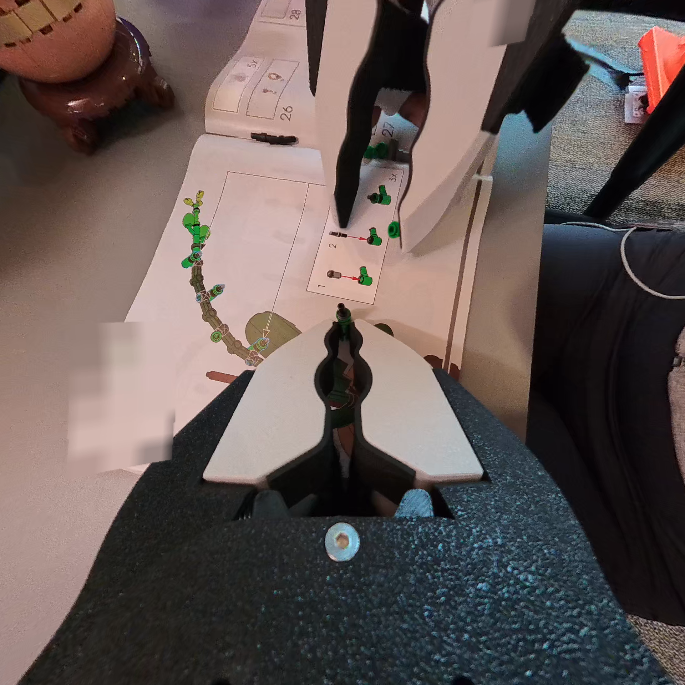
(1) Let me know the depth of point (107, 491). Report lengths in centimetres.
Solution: 13.9 cm
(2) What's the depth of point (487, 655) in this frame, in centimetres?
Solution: 3.8 cm
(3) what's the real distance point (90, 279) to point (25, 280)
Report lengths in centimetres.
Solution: 4.1 cm
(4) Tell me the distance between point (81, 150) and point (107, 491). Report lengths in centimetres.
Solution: 20.2 cm
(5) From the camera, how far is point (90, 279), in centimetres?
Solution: 16.6 cm
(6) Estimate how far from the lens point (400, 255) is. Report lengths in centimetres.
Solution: 15.4 cm
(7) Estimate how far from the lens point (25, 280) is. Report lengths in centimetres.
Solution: 16.9 cm
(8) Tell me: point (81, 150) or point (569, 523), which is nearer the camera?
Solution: point (569, 523)
